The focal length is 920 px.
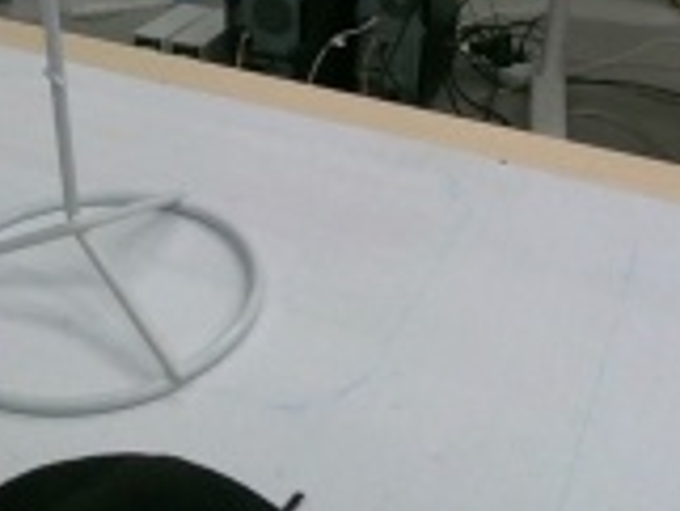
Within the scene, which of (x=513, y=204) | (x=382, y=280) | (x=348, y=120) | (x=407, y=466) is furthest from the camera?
(x=348, y=120)

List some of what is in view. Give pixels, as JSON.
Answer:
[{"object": "white wire stand", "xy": [57, 90]}]

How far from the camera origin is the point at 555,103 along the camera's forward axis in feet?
6.078

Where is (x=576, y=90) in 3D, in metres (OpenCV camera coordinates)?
(0.523, -0.371, 2.081)

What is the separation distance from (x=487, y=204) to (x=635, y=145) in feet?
5.066

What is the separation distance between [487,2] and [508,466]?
2.346 m

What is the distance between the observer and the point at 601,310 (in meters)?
0.366

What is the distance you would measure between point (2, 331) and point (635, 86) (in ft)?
6.488

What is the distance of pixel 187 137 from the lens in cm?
47.1

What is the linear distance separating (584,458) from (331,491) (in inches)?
3.21

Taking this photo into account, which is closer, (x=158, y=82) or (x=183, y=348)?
(x=183, y=348)

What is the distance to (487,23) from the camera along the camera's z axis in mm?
2332

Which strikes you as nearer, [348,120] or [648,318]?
[648,318]

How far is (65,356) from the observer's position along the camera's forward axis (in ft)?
1.079

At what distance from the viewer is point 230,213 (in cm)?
41.3

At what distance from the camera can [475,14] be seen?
2.391 meters

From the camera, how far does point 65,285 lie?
36.3cm

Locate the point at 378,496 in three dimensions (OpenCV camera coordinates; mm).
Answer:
(11, 72, 285)
